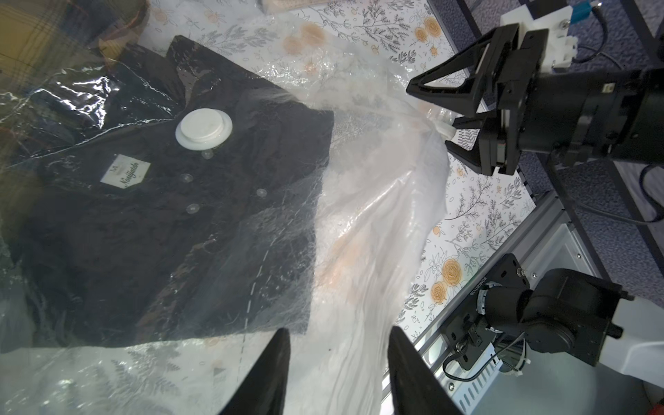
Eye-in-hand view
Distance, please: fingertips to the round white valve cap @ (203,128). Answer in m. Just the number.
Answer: 0.249
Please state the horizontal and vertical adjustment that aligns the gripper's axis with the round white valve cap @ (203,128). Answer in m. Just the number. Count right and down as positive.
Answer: (-0.143, -0.044)
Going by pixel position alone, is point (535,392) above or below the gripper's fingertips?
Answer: below
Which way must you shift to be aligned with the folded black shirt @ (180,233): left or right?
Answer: left
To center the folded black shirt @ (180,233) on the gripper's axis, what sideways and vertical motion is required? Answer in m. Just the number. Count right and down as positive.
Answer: (-0.152, 0.038)
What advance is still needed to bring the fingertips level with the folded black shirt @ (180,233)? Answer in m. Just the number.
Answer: 0.131
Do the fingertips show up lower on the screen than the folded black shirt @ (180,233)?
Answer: yes
